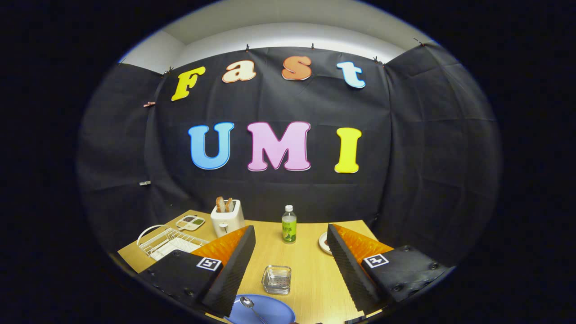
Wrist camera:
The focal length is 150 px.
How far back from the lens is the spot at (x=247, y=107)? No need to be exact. Around 0.77 m.
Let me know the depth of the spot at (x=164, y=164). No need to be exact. Around 0.79 m.
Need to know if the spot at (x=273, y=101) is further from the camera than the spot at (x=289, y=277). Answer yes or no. Yes.
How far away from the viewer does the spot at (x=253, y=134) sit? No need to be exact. Around 0.79 m.
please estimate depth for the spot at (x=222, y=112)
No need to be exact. Around 0.76 m.
